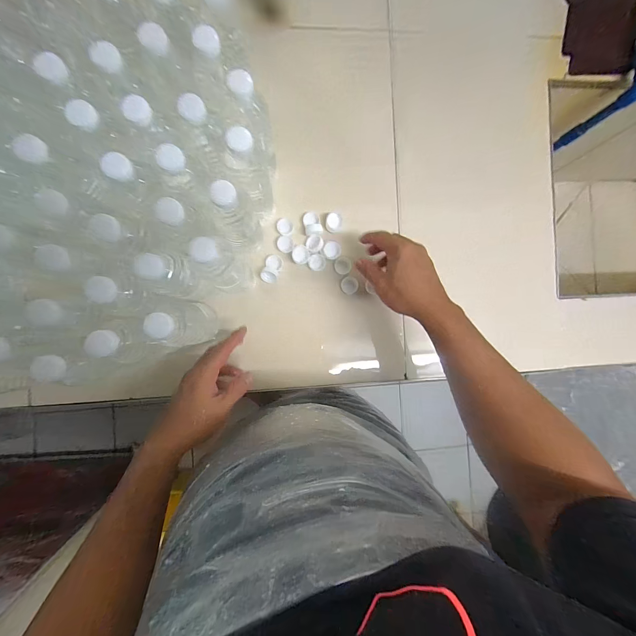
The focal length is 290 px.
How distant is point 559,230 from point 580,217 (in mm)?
71

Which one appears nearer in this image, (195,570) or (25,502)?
(195,570)

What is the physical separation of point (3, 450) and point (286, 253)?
1431 mm

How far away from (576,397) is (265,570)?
1637mm

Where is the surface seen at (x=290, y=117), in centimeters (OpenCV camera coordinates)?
(-4.5, -32.8, 47.9)

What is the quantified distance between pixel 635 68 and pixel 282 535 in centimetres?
91.5

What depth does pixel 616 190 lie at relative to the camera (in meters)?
0.944

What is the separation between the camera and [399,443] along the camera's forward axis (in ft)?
1.426

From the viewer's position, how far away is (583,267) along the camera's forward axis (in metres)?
1.028

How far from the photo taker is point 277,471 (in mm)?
247

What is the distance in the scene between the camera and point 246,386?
1.263ft

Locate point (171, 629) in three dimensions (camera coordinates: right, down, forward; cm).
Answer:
(-9.1, 19.4, 18.2)

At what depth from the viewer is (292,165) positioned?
19.41 inches

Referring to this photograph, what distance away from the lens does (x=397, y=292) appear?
14.02 inches

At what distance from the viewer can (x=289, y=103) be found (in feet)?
1.554

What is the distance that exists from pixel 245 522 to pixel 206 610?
1.89 inches

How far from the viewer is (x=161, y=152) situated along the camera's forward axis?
0.302 m

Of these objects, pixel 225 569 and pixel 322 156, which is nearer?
pixel 225 569

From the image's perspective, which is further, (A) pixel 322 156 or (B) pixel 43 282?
(A) pixel 322 156

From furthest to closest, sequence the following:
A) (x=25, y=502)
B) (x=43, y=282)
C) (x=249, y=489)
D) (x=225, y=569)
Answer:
1. (x=25, y=502)
2. (x=43, y=282)
3. (x=249, y=489)
4. (x=225, y=569)

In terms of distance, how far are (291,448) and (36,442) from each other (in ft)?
4.846

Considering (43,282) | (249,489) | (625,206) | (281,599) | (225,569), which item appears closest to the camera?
(281,599)

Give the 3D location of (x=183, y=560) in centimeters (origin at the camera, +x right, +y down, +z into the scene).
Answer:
(-9.8, 17.7, 21.4)
